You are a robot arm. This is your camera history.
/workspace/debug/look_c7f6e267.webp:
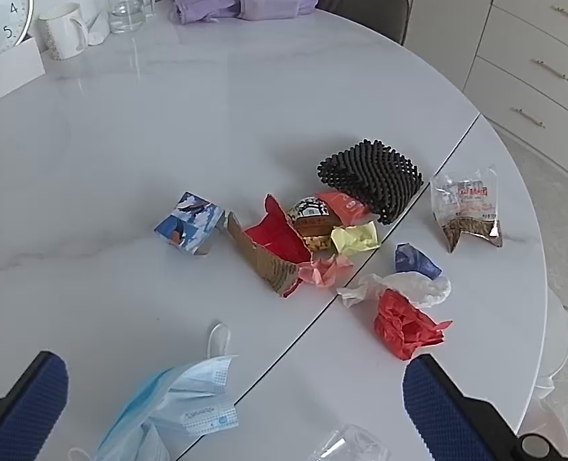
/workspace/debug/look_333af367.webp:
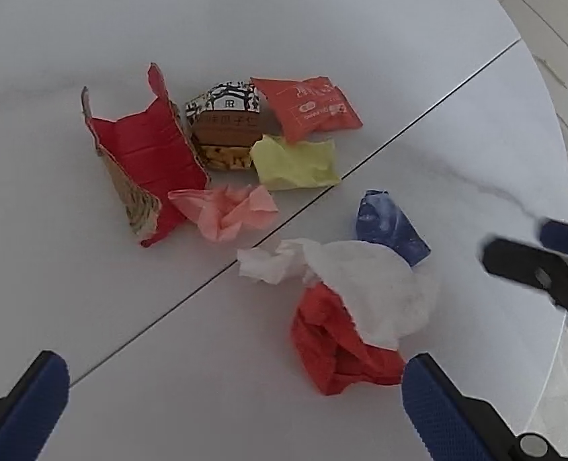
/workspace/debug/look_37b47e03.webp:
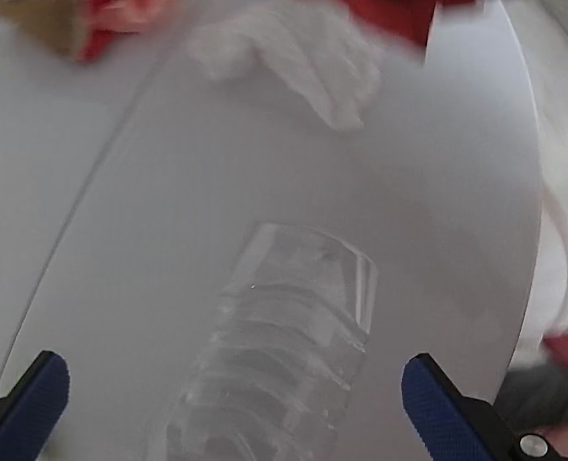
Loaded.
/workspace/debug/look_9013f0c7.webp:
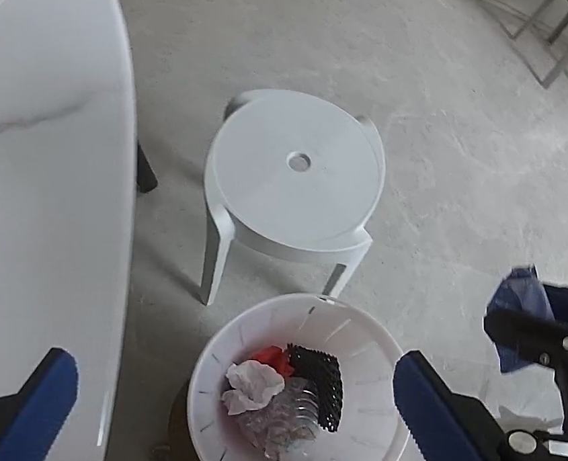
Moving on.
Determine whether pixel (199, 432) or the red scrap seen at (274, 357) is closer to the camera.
pixel (199, 432)
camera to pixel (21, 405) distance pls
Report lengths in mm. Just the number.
73
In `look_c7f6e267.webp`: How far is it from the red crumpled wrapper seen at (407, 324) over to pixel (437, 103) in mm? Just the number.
462
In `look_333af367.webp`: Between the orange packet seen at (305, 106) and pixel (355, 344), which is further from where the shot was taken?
orange packet seen at (305, 106)
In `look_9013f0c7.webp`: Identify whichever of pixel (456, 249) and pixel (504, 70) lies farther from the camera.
pixel (504, 70)
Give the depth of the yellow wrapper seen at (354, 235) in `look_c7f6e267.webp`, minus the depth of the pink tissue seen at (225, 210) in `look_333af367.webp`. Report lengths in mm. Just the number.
219
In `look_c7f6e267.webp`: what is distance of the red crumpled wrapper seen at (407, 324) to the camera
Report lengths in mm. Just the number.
378
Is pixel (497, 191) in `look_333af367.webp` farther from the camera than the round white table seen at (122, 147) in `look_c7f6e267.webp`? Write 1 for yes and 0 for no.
0
